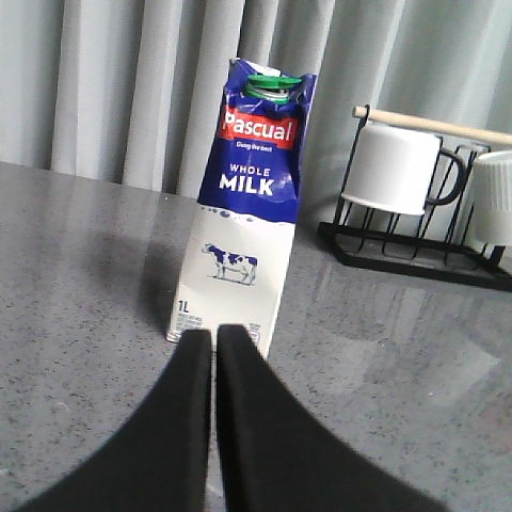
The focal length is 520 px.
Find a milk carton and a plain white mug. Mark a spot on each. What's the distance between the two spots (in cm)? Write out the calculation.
Milk carton: at (236, 261), depth ~ 35.2 cm
Plain white mug: at (395, 159), depth ~ 57.6 cm
Difference across the image ~ 20.6 cm
Depth difference = 57.6 - 35.2 = 22.4 cm
Distance = sqrt(difference across the image**2 + depth difference**2) = sqrt(20.6**2 + 22.4**2) = 30.4 cm
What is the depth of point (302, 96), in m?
0.334
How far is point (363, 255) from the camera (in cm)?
64.8
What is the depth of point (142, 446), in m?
0.070
